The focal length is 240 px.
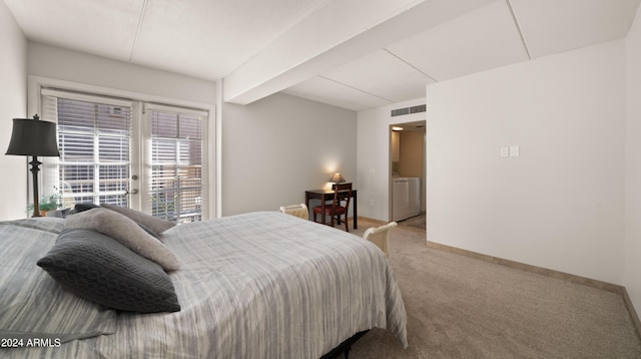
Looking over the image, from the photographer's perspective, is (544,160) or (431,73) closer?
(544,160)

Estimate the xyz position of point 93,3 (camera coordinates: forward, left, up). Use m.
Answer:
(1.90, 1.81, 1.41)

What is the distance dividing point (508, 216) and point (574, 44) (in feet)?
6.33

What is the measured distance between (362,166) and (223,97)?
10.7 feet

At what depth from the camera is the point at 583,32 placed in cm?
221

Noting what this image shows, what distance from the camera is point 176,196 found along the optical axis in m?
3.35

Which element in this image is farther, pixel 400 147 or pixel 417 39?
pixel 400 147

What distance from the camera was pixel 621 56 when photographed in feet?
7.47

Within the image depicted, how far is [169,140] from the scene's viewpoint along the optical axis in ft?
10.8

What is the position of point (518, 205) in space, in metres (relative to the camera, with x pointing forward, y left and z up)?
(2.89, -2.41, -0.31)

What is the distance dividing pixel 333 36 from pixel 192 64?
6.74 ft

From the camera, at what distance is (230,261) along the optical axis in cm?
137

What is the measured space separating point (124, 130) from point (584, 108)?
17.1 feet

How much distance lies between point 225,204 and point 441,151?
3.34m

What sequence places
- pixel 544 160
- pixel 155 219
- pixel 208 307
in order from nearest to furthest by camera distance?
1. pixel 208 307
2. pixel 155 219
3. pixel 544 160

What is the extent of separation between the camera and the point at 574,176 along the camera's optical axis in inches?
100

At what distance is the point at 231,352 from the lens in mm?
935

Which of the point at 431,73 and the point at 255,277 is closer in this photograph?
the point at 255,277

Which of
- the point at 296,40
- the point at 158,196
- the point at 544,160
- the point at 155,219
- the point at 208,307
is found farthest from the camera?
the point at 158,196

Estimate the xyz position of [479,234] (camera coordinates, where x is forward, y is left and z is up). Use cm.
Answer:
(321, -215, -74)

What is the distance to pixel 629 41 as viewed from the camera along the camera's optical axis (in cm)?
213

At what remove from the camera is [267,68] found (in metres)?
2.61

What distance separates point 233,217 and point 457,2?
2434mm
